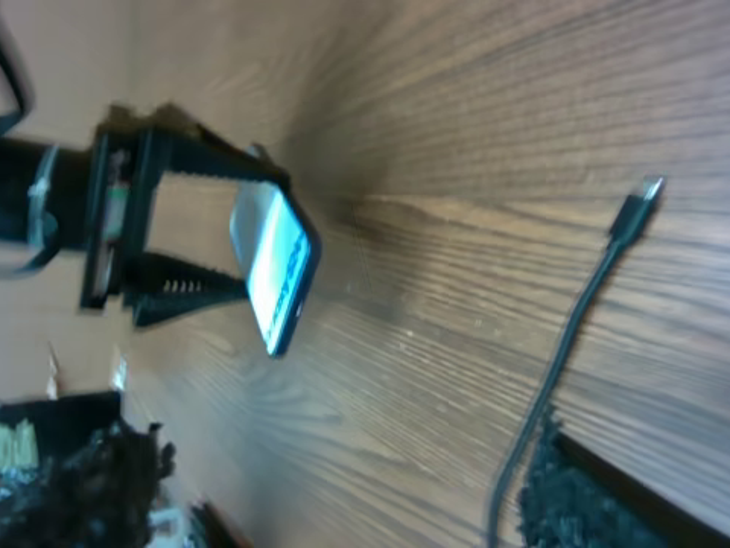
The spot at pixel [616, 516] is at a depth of 2.7 inches.
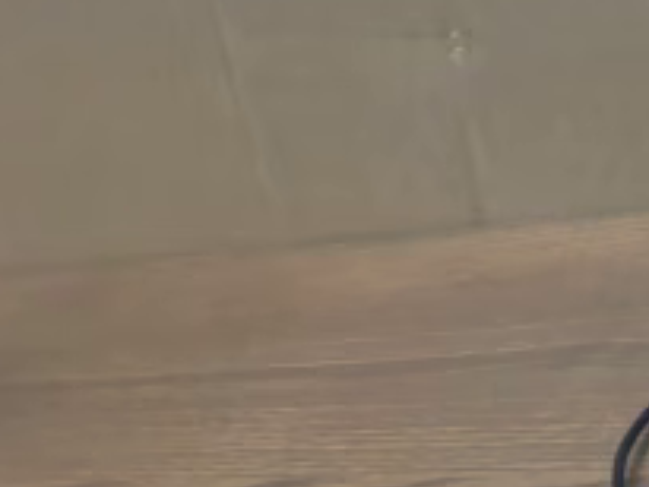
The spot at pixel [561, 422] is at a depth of 17.3 inches.
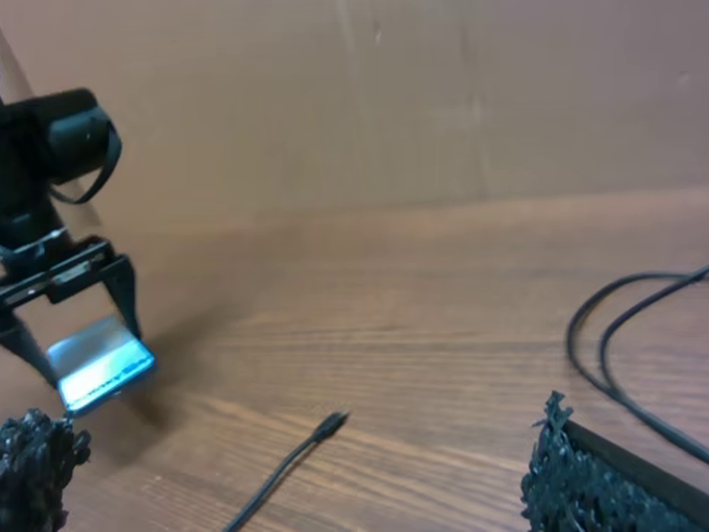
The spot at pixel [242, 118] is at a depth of 28.0 inches.
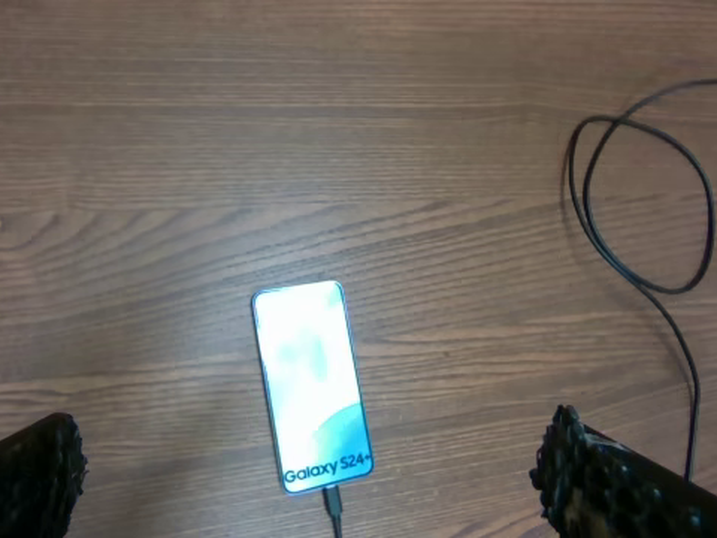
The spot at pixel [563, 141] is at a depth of 20.7 inches.
